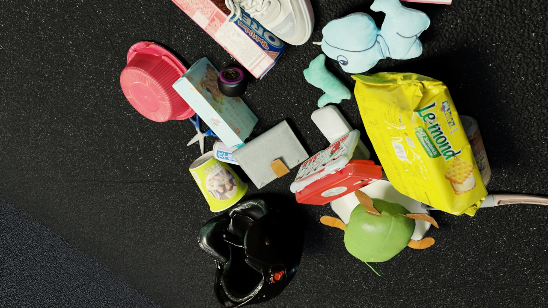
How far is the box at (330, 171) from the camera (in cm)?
74.1
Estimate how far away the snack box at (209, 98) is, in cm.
78.3
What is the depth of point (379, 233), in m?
0.718
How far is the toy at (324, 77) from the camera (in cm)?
66.6
